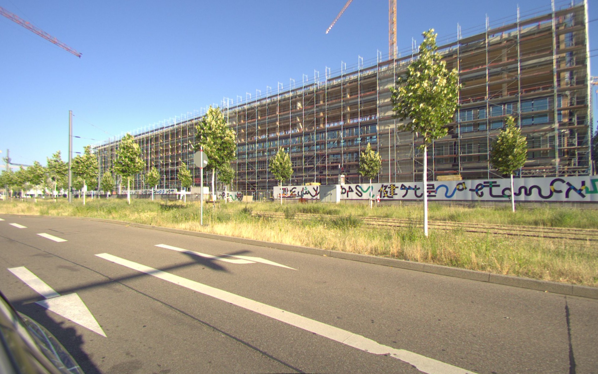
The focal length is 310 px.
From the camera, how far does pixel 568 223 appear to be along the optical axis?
42.8 ft

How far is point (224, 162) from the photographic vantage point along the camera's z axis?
15.5 meters

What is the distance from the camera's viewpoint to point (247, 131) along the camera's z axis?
69887mm

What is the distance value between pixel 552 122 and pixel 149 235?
41.6 metres

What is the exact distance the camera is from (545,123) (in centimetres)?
3316

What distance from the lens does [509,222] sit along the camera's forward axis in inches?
571

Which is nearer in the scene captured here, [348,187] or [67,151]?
[67,151]

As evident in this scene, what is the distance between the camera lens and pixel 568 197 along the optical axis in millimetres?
26123

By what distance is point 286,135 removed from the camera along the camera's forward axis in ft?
197

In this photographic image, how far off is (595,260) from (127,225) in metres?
15.0

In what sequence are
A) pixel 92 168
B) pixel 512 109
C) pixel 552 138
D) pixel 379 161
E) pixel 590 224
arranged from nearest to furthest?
pixel 590 224, pixel 379 161, pixel 92 168, pixel 552 138, pixel 512 109

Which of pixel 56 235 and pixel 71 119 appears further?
pixel 71 119

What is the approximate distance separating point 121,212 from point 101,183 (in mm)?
55472

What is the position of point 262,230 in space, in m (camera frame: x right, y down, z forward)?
(-1.04, 1.40, 10.12)

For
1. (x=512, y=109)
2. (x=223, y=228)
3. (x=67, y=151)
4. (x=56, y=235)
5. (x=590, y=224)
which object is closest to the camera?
(x=223, y=228)

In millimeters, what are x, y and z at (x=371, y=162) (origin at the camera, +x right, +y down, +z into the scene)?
(6307, -1897, 25486)

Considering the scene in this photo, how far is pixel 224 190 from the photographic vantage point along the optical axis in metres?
79.0

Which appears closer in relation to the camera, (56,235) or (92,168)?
(56,235)

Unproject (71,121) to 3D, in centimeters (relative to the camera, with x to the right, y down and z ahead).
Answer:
(-2280, -637, 3177)

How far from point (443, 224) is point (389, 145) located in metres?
33.1

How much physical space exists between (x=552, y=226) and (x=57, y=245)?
18.4m

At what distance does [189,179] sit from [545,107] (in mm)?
45324

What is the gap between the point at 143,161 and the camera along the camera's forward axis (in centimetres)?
2179
